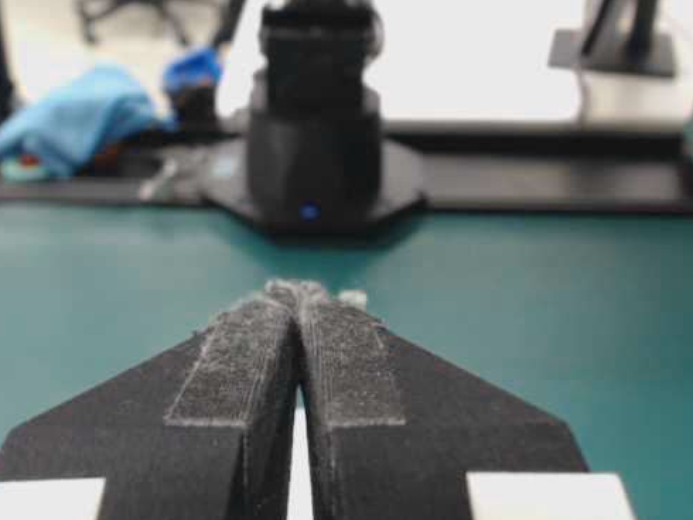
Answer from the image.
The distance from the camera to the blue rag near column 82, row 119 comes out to thirty-three inches.
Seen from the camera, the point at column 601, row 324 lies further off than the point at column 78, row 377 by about four inches.
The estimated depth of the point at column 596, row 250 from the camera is thirty-one inches.
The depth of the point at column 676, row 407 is twenty-four inches.
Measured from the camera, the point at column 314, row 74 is twenty-eight inches away.
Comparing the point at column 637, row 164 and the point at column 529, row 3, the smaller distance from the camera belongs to the point at column 637, row 164.
